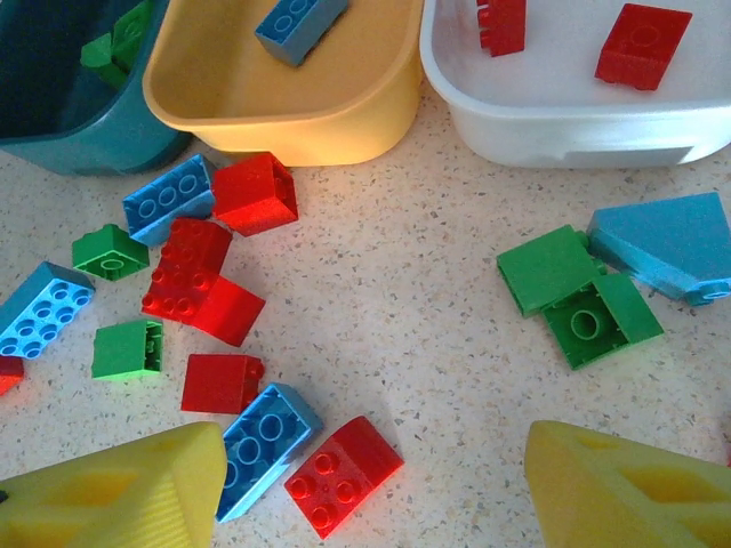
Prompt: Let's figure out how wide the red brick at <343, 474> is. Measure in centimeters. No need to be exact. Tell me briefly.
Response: The estimated width of the red brick at <343, 474> is 3 centimeters.

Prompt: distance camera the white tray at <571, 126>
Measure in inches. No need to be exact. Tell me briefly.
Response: The range from the camera to the white tray at <571, 126> is 7 inches.

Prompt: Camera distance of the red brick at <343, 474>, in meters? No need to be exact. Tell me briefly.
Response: From the viewpoint of this photo, the red brick at <343, 474> is 0.21 meters away.

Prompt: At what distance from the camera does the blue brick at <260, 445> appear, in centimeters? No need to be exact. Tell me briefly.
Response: The depth of the blue brick at <260, 445> is 22 centimeters.

